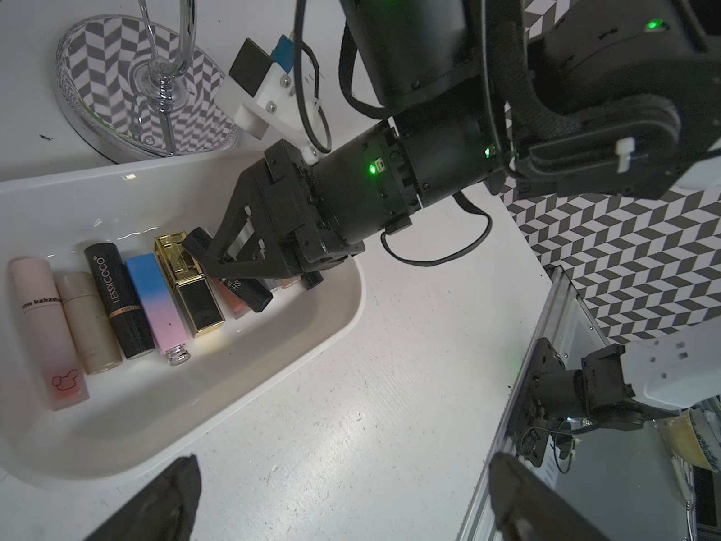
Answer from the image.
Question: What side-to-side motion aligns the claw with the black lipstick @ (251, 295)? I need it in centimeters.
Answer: It's 6.4 centimeters to the left.

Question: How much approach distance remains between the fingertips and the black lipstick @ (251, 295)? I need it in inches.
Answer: Roughly 6.3 inches.

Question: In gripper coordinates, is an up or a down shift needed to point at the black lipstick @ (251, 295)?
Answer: Move down.

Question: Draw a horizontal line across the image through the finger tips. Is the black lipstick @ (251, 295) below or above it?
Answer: In the image, the black lipstick @ (251, 295) is above the finger tips.

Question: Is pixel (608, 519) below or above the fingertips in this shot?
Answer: Pixel (608, 519) appears below the fingertips in the shot.

